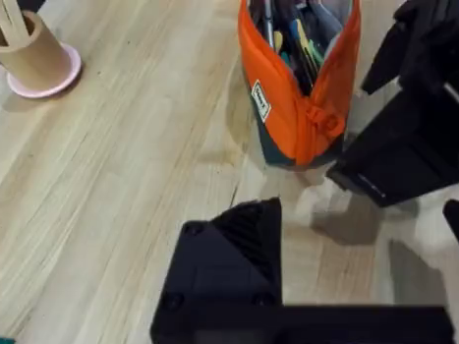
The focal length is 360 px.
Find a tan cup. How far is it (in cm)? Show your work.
Pixel: (36, 62)
Endpoints: (7, 70), (48, 29)
Apparent size = sqrt((48 - 7)^2 + (70 - 29)^2) = 58 px
True size: about 5.8 cm
Distance = focal length * true size / apparent size = 360 * 5.8 / 58 = 36.0 cm
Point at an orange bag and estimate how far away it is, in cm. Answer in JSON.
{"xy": [301, 121], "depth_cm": 29.4}
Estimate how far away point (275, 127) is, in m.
0.322
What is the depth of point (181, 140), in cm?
36.9
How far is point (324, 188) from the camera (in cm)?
34.3
